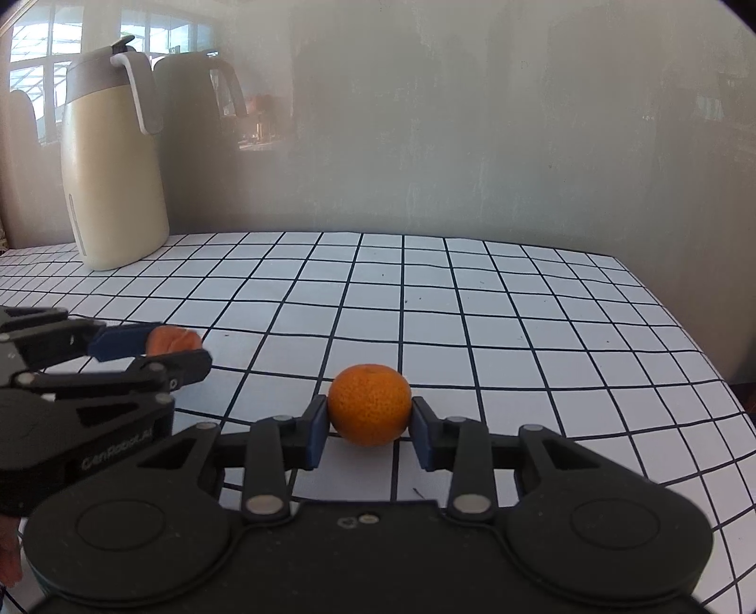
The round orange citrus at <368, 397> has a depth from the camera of 4.7in.
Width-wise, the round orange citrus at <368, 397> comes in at 1.2in.
